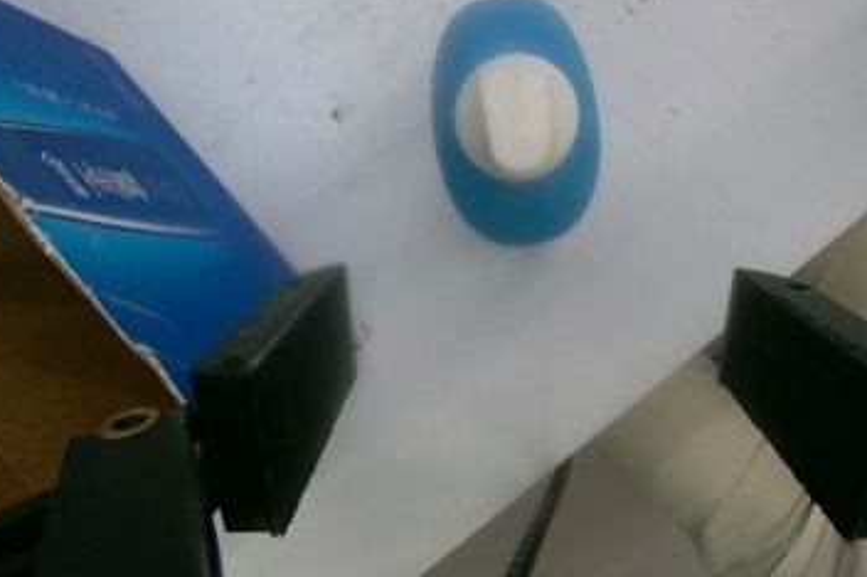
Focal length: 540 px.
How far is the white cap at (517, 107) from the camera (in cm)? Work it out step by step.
True size ≈ 3.3 cm
Endpoints: (517, 55), (517, 181)
Apparent size = 181 - 55 = 126 px
Distance from the camera = focal length · true size / apparent size = 540 · 3.3 / 126 = 14.1 cm
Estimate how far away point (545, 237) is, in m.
0.174
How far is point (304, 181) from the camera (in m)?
0.333
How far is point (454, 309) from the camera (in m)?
0.337
